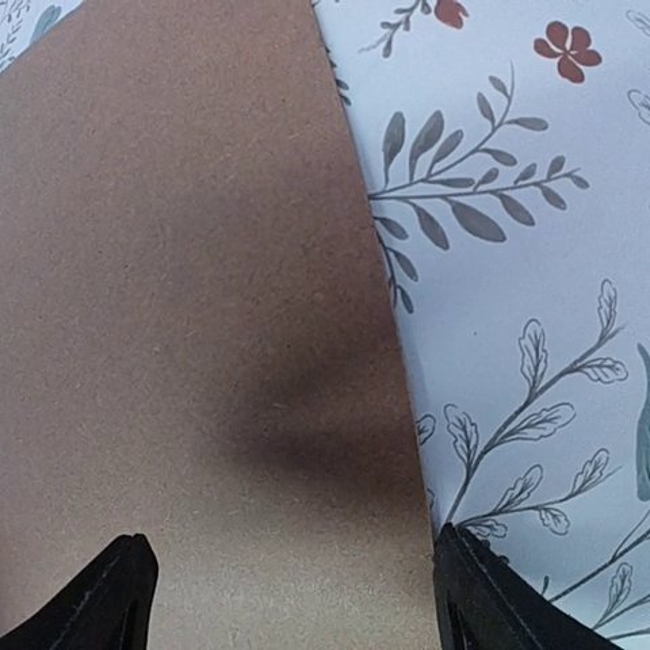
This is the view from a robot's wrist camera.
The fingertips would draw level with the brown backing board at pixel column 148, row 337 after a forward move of 2.1 inches.
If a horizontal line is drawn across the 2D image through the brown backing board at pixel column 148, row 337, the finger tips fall below it.
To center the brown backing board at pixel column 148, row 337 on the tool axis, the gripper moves 1.6 inches to the left and 1.1 inches up.
